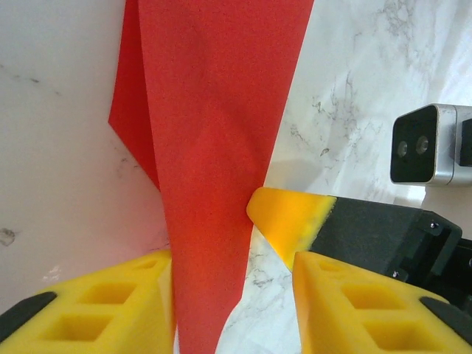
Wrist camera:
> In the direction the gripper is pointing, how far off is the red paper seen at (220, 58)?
approximately 5.4 centimeters
